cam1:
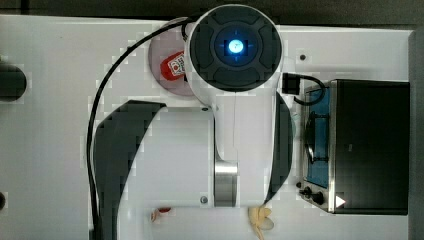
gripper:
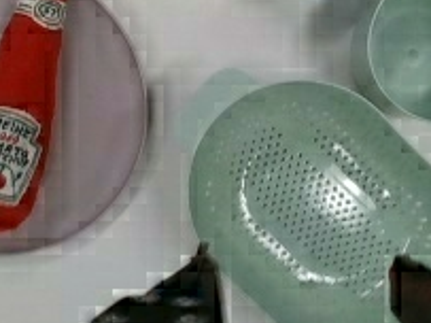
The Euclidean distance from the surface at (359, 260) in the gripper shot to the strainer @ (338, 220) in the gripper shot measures 38 mm.
